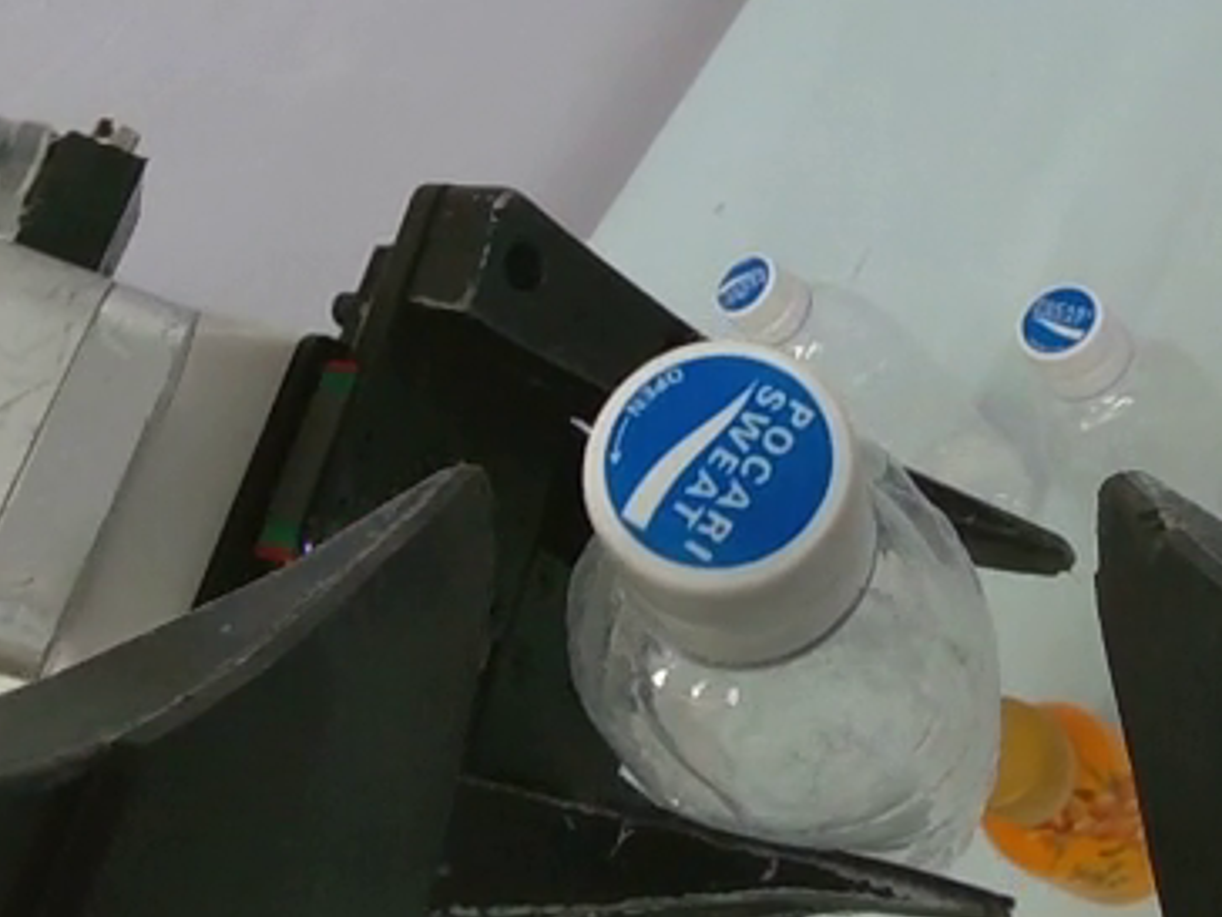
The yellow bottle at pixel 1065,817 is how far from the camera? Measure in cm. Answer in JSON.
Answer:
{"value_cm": 46}
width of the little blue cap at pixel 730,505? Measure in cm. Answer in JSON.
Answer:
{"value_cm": 3}
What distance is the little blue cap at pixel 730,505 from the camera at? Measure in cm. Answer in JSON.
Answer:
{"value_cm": 14}
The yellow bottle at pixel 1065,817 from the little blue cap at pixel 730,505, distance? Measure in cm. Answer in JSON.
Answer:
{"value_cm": 37}
